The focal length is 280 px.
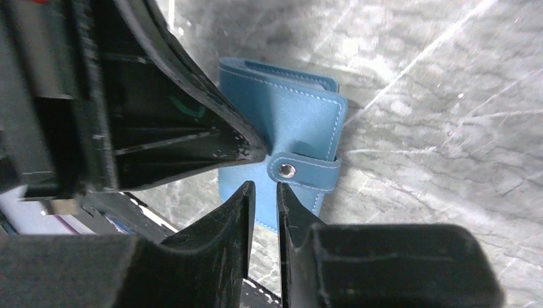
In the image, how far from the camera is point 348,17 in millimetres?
133

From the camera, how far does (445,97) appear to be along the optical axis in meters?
0.128

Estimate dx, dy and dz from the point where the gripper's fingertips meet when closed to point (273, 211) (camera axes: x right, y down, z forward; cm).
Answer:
(0.3, 2.0, 3.7)

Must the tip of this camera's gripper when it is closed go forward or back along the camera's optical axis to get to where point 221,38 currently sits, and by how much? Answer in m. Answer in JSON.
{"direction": "forward", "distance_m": 0.021}

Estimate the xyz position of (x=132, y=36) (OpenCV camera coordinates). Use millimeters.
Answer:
(-49, -40, 94)

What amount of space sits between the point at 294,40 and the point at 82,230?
448mm

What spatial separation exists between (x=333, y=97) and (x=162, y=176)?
3.63 inches

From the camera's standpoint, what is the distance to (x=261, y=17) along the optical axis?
0.153 m

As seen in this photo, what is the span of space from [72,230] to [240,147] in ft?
1.439

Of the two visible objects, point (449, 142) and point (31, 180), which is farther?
point (449, 142)

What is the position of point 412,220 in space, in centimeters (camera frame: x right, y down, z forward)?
(8.0, 4.0, 16.2)

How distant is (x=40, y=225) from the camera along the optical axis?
51.5 cm

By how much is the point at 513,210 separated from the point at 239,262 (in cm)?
13.4

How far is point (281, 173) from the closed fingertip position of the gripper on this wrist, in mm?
17

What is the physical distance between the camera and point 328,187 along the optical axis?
15.6 cm

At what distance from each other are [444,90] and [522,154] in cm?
4.4

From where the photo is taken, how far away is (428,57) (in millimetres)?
124

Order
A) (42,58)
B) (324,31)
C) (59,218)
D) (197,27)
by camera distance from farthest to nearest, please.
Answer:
(59,218), (197,27), (324,31), (42,58)

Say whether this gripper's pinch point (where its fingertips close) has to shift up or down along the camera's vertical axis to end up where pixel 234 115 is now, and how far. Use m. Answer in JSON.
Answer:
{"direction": "up", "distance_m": 0.037}

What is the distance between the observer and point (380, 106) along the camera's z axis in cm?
14.3

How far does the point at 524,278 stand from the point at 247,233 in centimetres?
15.0

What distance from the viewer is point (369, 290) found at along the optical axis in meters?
0.030

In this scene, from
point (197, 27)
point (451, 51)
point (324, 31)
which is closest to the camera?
point (451, 51)

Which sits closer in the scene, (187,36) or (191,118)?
(191,118)

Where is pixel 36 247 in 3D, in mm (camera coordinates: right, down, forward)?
(-29, 12, 34)

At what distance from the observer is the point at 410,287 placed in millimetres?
30

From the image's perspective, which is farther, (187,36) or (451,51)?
(187,36)
